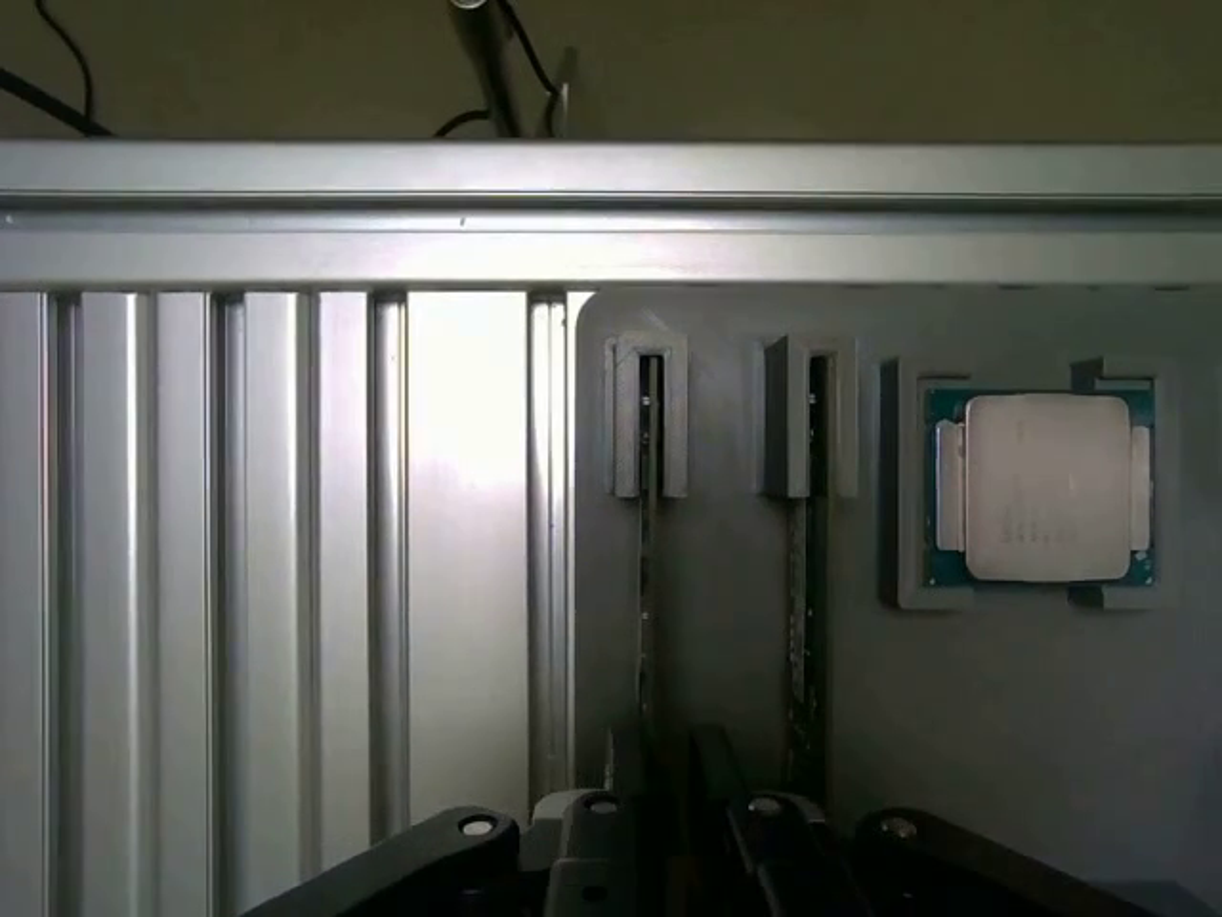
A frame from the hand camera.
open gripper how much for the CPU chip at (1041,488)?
Probably around 0.050 metres.

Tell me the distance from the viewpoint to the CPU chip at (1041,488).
Around 0.167 metres.

